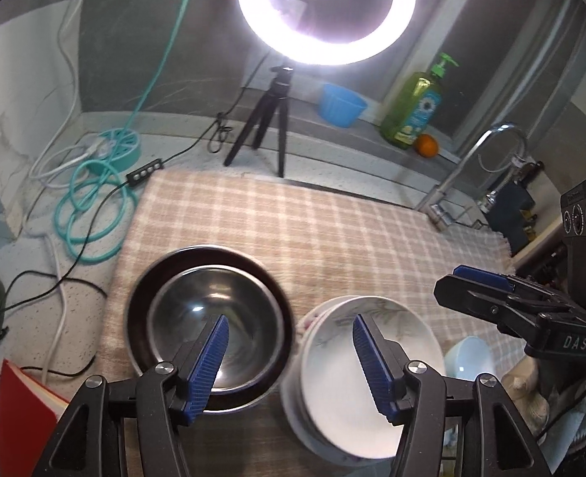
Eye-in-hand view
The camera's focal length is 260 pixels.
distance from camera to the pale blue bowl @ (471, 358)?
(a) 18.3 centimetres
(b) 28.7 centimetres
b

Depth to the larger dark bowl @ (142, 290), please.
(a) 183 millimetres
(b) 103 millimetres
a

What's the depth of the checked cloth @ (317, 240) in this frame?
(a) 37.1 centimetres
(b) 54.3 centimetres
a

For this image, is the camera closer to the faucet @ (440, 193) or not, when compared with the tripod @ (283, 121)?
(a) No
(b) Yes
a

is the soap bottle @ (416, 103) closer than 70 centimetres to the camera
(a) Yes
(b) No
a

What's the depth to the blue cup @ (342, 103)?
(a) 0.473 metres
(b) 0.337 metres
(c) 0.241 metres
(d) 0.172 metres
a

